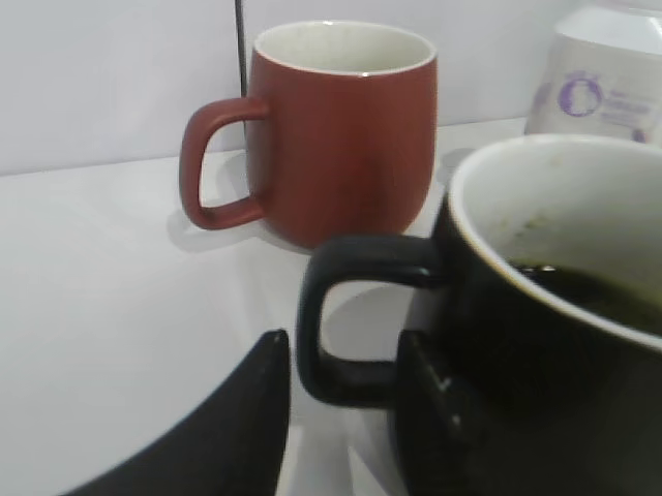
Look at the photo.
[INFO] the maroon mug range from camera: 196 millimeters
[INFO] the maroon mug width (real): 105 millimeters
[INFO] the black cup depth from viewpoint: 90 millimeters
